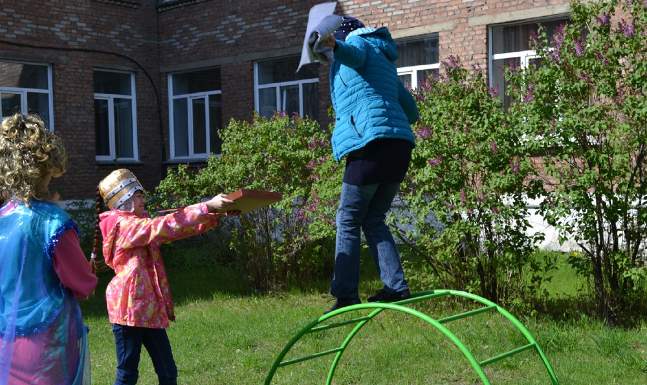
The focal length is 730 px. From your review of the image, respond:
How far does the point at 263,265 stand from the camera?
931 cm

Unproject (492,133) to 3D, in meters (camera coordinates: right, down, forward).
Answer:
(1.53, -0.54, 6.64)

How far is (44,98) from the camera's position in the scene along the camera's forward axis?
14.8 m

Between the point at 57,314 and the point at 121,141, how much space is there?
13700 mm

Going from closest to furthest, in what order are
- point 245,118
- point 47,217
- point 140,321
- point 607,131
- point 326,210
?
point 47,217
point 140,321
point 607,131
point 326,210
point 245,118

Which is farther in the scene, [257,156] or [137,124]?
[137,124]

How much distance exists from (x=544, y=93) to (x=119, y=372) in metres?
4.42

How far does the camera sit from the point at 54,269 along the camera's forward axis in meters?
3.11

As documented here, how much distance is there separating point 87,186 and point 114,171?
11.5m

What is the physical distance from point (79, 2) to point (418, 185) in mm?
10798

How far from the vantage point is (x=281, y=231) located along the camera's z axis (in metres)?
9.14

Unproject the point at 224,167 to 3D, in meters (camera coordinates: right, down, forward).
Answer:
(-1.23, -0.32, 9.15)

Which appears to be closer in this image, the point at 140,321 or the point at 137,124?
the point at 140,321

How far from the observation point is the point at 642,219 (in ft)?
20.6

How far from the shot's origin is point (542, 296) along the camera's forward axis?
22.9ft

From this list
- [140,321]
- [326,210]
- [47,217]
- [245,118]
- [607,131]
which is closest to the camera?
[47,217]

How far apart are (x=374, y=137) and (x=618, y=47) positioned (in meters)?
3.43

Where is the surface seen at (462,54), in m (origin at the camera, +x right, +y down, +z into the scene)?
(2.32, -2.31, 12.27)

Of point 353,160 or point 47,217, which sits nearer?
point 47,217

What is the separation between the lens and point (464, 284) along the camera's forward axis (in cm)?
705

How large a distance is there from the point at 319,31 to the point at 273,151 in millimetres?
5440

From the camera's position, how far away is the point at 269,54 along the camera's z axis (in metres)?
14.8

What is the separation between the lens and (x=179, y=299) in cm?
928
